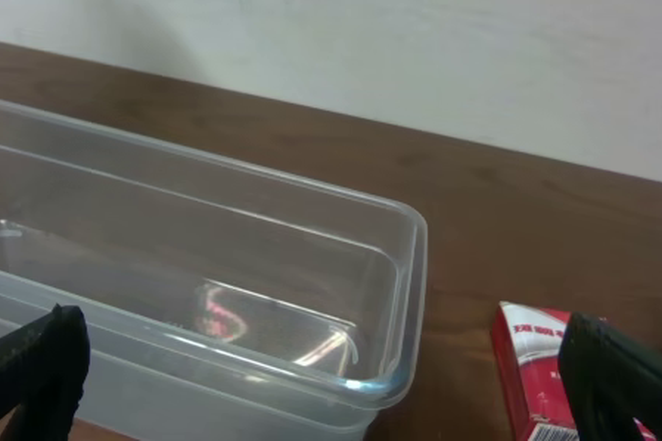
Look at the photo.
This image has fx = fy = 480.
I need to center on the container at pixel column 241, row 270. Shift left or right? -> left
Determine the axial distance between the fingertips and the container at pixel column 241, row 270. I need it in millimeters. Just the number. -> 214
